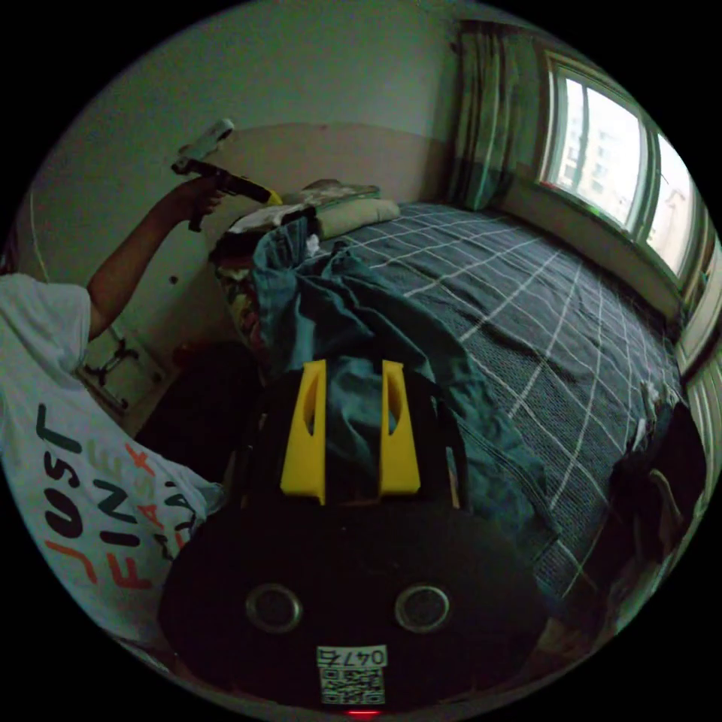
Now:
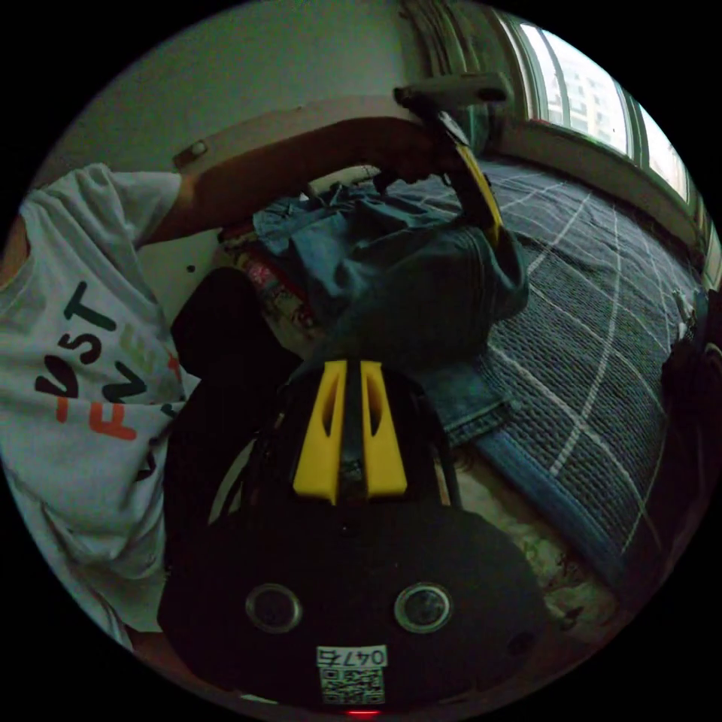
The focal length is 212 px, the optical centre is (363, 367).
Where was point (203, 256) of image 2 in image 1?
[190, 268]
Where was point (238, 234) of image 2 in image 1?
[237, 266]
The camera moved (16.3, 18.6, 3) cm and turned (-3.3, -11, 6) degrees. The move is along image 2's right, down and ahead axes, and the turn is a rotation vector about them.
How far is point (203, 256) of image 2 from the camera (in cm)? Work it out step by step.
Match in image 1: (190, 268)
Lens distortion: too large to triangulate
Depth by eye ≈ 104.5 cm
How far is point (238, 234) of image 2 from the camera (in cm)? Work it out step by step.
Match in image 1: (237, 266)
Lens distortion: too large to triangulate
Depth by eye ≈ 71.7 cm
